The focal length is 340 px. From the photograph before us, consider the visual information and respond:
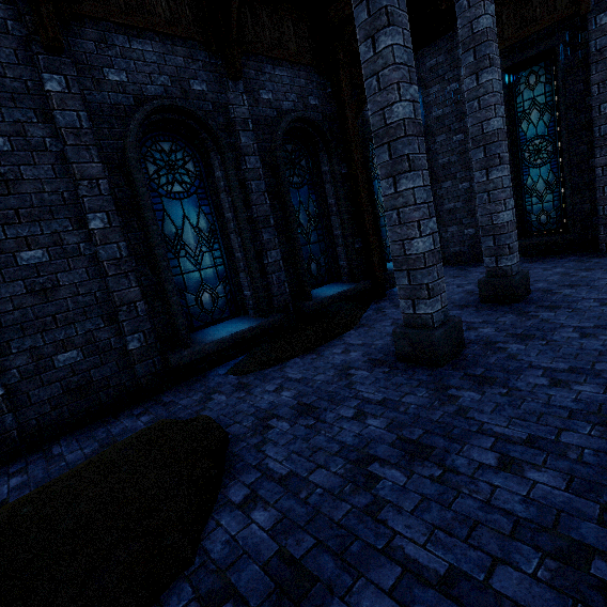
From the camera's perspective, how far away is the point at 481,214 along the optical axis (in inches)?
258

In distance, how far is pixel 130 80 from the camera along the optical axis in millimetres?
5514

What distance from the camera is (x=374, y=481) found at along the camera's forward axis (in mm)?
2824

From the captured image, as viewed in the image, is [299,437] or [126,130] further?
[126,130]

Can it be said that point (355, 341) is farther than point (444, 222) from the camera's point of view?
No

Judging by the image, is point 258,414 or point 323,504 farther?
point 258,414

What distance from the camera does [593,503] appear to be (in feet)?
7.33

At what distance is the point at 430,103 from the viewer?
11235mm

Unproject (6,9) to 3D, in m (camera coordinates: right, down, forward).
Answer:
(-3.95, -3.93, 4.51)

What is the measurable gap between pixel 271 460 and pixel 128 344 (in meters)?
3.36

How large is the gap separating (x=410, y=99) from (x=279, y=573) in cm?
488

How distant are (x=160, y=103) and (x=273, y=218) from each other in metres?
2.87

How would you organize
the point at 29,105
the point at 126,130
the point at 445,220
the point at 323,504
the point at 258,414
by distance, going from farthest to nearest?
the point at 445,220 → the point at 126,130 → the point at 29,105 → the point at 258,414 → the point at 323,504

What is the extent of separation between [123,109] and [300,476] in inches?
235

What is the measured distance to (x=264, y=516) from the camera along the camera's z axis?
8.86 feet

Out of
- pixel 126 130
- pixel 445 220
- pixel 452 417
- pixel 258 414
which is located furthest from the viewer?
pixel 445 220

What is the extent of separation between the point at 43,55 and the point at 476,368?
722 centimetres

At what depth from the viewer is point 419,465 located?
2896 millimetres

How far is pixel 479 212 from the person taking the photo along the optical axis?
659 cm

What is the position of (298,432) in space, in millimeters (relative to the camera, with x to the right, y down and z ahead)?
(-54, 1415, 3769)

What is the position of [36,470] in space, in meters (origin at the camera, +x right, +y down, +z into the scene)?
(-3.23, 2.03, 4.14)

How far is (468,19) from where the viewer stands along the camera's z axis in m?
5.87

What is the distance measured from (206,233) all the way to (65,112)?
9.14 ft
